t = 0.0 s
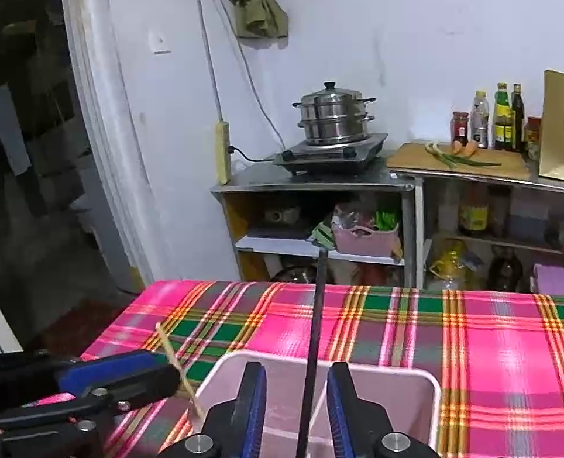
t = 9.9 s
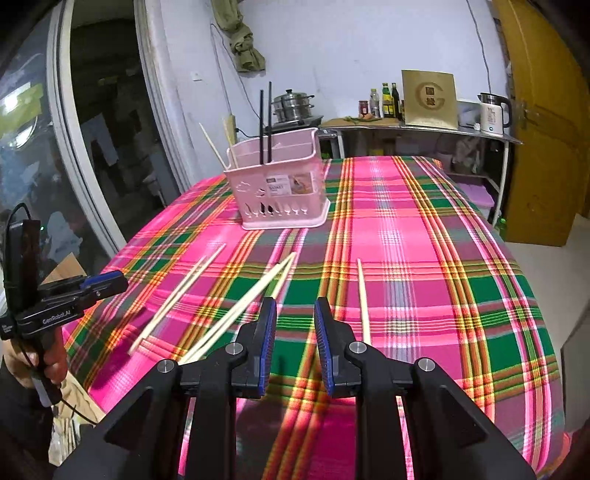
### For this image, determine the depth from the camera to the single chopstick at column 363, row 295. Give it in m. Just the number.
0.223

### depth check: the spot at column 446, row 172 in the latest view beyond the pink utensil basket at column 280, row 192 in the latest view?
Yes

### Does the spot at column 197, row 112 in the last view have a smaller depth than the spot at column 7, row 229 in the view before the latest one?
Yes

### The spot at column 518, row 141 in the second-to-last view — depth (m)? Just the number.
1.121

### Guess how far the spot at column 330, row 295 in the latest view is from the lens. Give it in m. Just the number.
0.233

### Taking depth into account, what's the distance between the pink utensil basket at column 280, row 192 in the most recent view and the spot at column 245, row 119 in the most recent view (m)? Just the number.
1.469

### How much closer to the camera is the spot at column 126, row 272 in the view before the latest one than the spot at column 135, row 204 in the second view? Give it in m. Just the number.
0.528

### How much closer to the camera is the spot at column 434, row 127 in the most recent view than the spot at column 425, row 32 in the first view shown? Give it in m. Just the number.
0.291

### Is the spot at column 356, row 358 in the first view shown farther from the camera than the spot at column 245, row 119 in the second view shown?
No

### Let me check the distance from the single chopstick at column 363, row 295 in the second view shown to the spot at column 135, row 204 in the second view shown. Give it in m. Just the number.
3.144

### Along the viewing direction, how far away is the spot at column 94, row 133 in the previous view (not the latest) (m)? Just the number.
1.104

